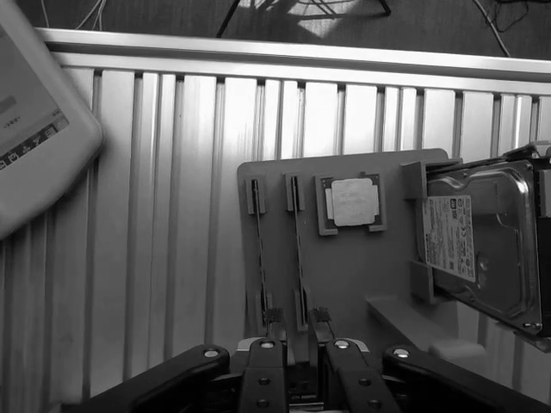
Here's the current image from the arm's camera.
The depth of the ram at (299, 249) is 12.1 inches.
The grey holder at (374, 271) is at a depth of 13.0 inches.
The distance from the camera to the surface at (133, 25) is 45.1 inches.
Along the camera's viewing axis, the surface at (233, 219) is 13.1 inches out.
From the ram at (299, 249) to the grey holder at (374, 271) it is 3.2 inches.
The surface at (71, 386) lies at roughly 13.1 inches from the camera.
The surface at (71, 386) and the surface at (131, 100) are 11.4 inches apart.
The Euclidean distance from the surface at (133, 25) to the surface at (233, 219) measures 44.3 inches.
